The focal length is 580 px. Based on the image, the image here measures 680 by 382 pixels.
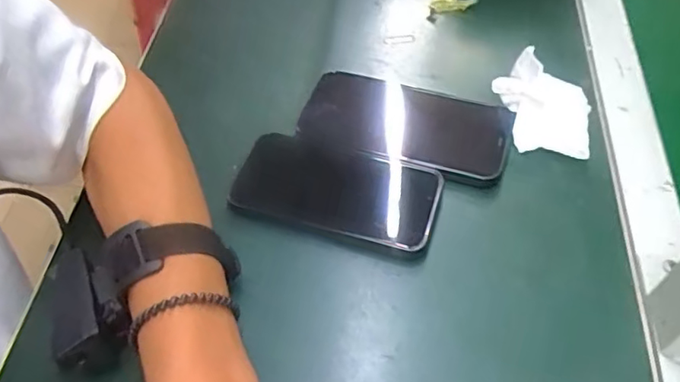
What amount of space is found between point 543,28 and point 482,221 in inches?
8.53

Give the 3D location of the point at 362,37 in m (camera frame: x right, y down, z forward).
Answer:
(0.020, -0.139, 0.530)

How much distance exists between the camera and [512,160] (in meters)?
0.448

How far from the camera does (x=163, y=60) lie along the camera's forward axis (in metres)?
0.526

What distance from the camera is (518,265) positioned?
400 millimetres

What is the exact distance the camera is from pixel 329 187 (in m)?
0.445

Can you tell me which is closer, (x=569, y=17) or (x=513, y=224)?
(x=513, y=224)

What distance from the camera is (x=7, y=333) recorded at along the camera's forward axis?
0.375 m

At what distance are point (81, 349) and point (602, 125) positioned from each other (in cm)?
40.2

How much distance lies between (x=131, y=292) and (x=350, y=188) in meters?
0.180

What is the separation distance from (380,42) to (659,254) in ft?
0.933

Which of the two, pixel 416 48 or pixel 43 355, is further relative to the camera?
pixel 416 48

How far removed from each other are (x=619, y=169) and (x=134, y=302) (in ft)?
1.170

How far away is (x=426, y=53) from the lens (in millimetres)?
522

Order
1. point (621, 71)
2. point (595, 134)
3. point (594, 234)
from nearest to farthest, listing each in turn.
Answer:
1. point (594, 234)
2. point (595, 134)
3. point (621, 71)

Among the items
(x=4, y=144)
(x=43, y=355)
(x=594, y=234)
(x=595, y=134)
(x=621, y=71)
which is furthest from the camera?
(x=621, y=71)

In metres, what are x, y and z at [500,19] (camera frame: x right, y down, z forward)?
(0.149, -0.158, 0.540)

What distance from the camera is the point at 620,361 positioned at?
35.3 cm

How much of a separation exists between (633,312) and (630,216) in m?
0.078

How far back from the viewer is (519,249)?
408mm

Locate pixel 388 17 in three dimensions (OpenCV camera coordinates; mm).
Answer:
(45, -163, 549)

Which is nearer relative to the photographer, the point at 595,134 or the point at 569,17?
the point at 595,134

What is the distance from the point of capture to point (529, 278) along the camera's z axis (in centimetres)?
39.5
